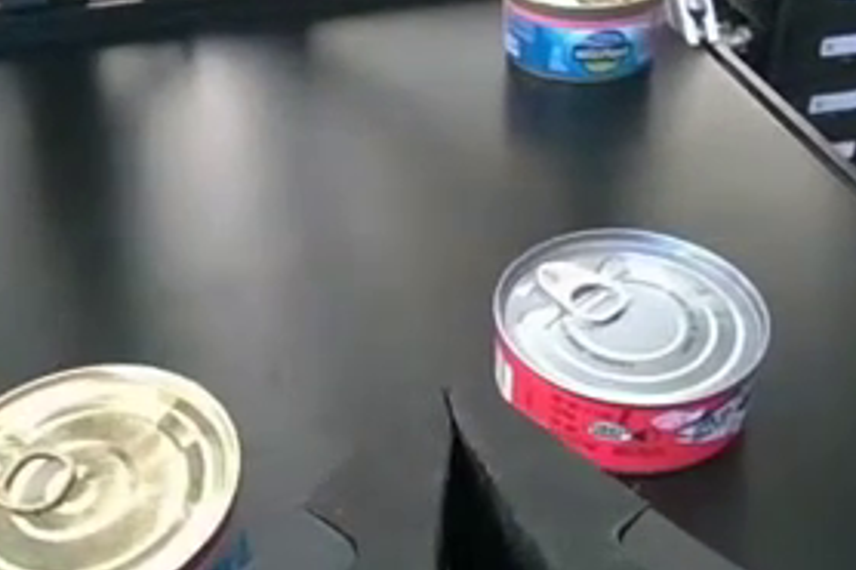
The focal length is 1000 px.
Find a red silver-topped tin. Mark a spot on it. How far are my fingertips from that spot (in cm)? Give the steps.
Where the fingertips would meet: pixel (453, 434), depth ≈ 11.0 cm
Red silver-topped tin: pixel (632, 340), depth ≈ 31.1 cm
Ahead = object depth - fingertip depth = 31.1 - 11.0 = 20.1 cm
Right of the fingertips ≈ 7.4 cm
Down from the fingertips ≈ 0.6 cm
Straight-line distance = sqrt(ahead^2 + right^2 + down^2) = sqrt(20.1^2 + 7.4^2 + 0.6^2) = 21.4 cm
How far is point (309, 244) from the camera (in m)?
0.409
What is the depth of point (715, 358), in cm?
30.0
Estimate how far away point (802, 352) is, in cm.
34.2
